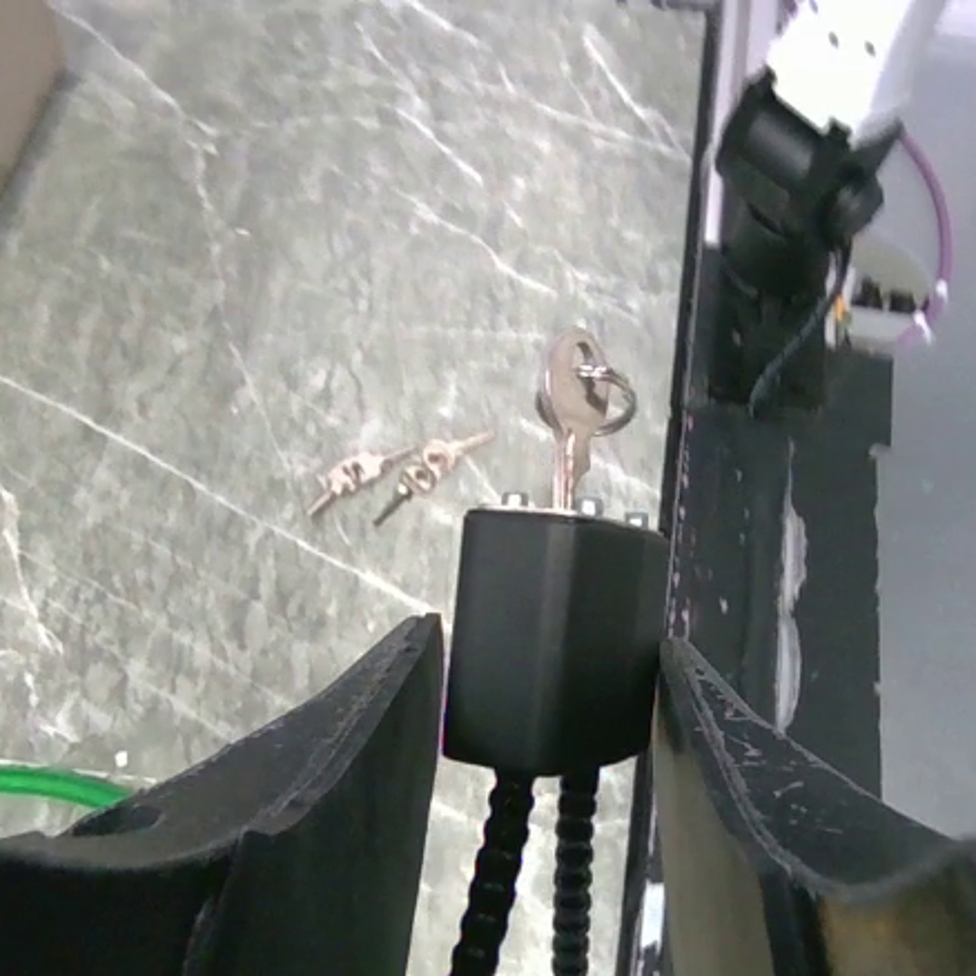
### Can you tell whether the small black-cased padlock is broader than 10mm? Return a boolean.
true

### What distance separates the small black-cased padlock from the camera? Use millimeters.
116

